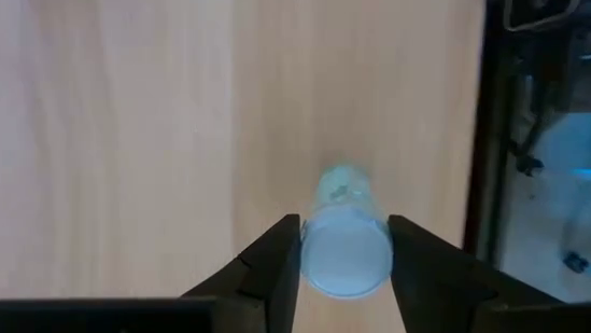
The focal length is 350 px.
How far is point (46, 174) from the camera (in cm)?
15.2
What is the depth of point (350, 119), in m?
0.16
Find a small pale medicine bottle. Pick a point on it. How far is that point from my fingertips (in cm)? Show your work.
Where the fingertips would meet: at (345, 235), depth: about 11.0 cm
Small pale medicine bottle: at (342, 251), depth: about 9.5 cm
Forward = object depth - fingertip depth = 9.5 - 11.0 = -1.5 cm
Right of the fingertips: about -0.2 cm
Down from the fingertips: about 0.2 cm
Total distance = sqrt(forward^2 + right^2 + down^2) = sqrt((-1.5)^2 + (-0.2)^2 + 0.2^2) = 1.5 cm
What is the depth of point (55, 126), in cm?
14.9
